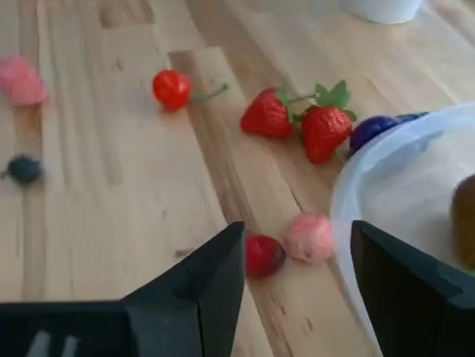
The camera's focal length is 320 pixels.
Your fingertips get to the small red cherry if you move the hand 1 cm to the left, 3 cm down and 4 cm forward.
